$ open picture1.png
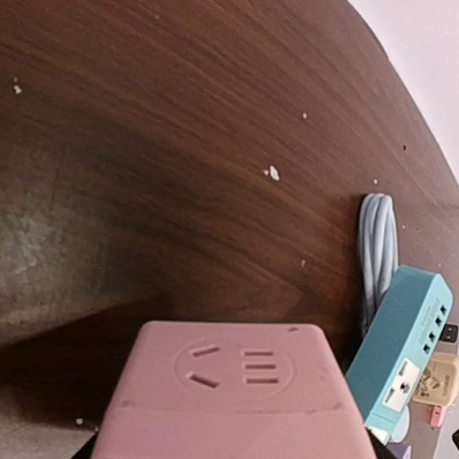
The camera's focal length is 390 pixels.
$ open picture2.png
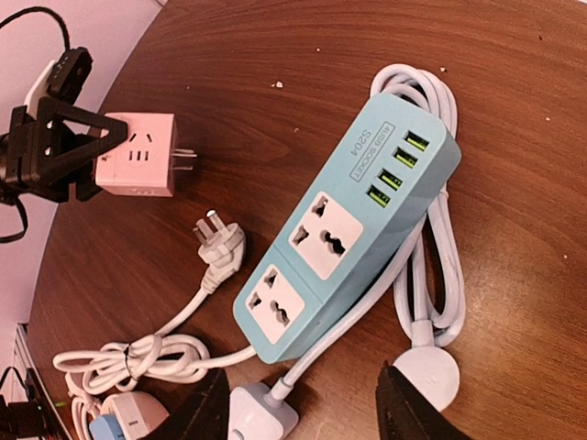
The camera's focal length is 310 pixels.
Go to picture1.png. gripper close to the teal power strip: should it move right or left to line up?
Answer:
Right
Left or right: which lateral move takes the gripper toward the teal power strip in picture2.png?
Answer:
Right
